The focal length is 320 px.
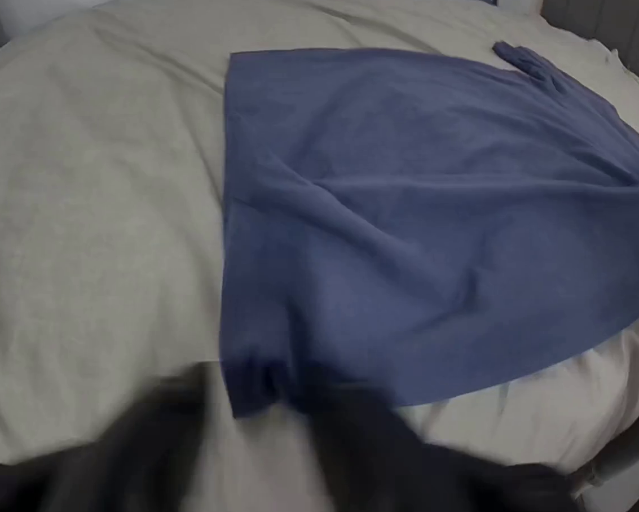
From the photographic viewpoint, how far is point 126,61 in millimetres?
296

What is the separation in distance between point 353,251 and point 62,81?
40.7 centimetres

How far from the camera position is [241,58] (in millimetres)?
296

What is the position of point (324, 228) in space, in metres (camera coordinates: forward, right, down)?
(0.179, 0.003, -0.015)

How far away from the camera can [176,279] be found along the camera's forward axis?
151 millimetres

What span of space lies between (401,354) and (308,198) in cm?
9.8

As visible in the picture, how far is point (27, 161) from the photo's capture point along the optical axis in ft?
0.609

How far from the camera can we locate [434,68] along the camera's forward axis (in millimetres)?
322

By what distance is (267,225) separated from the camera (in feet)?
0.581

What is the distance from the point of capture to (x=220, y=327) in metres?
0.140

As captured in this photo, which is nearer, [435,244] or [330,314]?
[330,314]

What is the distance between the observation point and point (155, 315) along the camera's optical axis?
0.138 m

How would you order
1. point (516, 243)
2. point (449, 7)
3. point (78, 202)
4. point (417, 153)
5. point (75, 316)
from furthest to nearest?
point (449, 7) → point (417, 153) → point (516, 243) → point (78, 202) → point (75, 316)

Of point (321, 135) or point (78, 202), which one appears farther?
point (321, 135)

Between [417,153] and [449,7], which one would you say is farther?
[449,7]

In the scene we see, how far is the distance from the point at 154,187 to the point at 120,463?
172mm

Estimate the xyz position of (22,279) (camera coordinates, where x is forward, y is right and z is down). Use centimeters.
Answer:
(13.2, -17.0, 1.9)

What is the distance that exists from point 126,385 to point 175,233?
0.283 feet

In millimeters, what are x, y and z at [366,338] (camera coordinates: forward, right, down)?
(150, 23, 39)

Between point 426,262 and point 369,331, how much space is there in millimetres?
53

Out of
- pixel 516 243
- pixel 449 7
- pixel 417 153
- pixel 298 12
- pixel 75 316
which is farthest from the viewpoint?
pixel 449 7

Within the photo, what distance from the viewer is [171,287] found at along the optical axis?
5.82 inches

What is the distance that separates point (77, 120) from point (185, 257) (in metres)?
0.206
